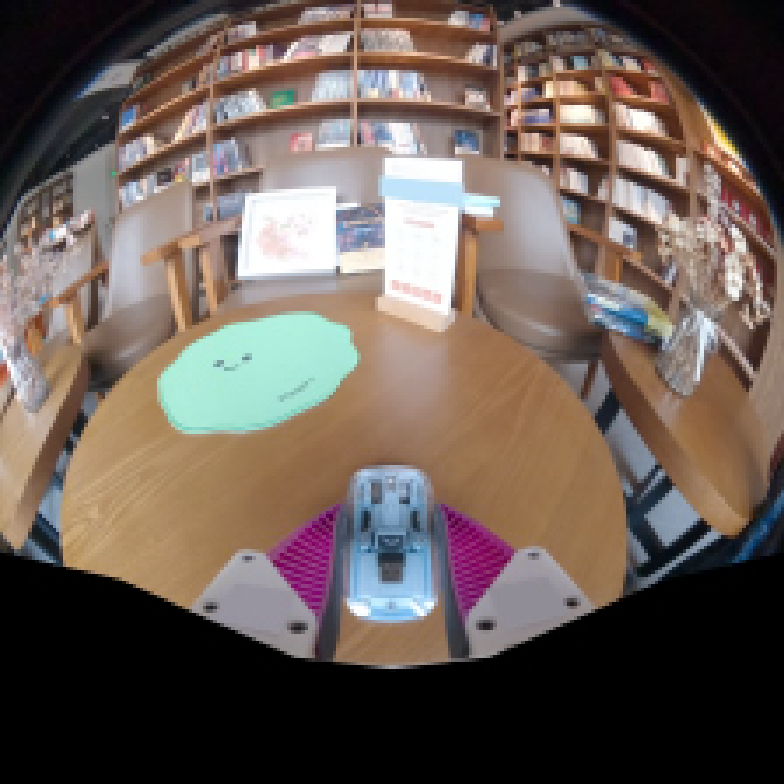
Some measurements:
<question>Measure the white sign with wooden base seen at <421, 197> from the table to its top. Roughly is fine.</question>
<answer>Approximately 205 mm.</answer>
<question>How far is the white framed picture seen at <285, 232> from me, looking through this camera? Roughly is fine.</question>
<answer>Approximately 792 mm.</answer>
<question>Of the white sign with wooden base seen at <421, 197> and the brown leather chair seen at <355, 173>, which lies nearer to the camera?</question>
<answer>The white sign with wooden base.</answer>
